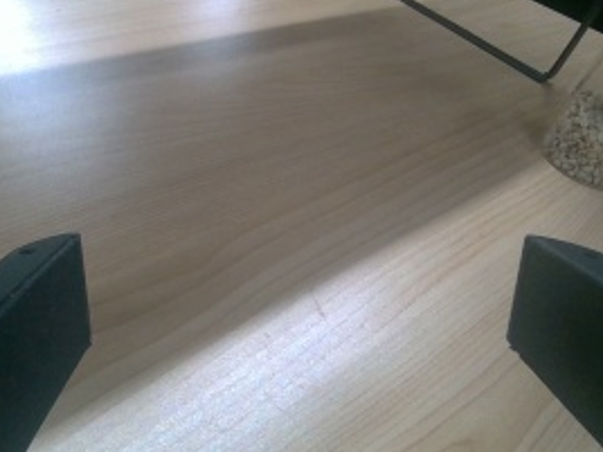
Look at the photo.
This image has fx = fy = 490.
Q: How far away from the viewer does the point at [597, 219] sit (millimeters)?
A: The point at [597, 219] sits about 278 millimetres away.
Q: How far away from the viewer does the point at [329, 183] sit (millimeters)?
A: The point at [329, 183] sits about 255 millimetres away.
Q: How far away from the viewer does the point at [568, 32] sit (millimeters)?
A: The point at [568, 32] sits about 481 millimetres away.
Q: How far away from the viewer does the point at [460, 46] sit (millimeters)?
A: The point at [460, 46] sits about 414 millimetres away.
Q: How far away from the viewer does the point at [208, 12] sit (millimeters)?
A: The point at [208, 12] sits about 371 millimetres away.
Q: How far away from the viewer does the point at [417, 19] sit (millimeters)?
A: The point at [417, 19] sits about 440 millimetres away.
